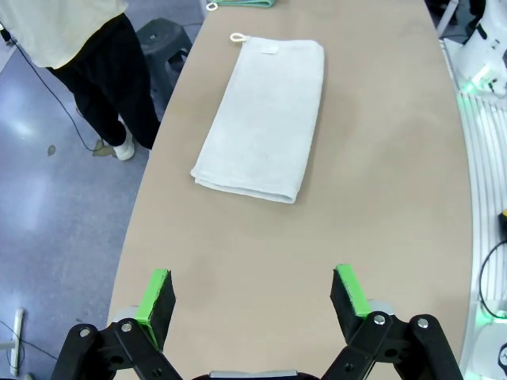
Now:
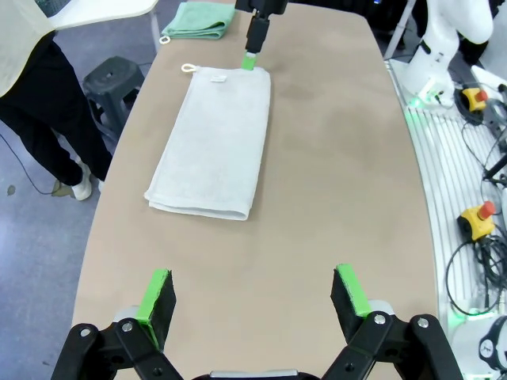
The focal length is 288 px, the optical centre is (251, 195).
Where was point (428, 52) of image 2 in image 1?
[485, 38]
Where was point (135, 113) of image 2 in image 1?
[183, 82]
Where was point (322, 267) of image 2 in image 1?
[364, 257]
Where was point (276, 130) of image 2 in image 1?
[329, 109]
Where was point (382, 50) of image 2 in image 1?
[435, 25]
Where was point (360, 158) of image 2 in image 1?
[412, 146]
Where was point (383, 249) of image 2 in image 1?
[425, 245]
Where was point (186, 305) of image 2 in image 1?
[227, 286]
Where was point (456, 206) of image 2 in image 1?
[499, 202]
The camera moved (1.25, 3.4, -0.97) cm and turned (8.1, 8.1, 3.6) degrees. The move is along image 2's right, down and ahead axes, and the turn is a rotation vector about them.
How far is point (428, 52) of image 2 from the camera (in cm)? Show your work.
Same point in image 1: (485, 38)
Lens distortion: too large to triangulate
Depth by eye ≈ 66.6 cm
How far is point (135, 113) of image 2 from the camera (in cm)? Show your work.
Same point in image 1: (183, 82)
Lens distortion: too large to triangulate
Depth by eye ≈ 54.8 cm
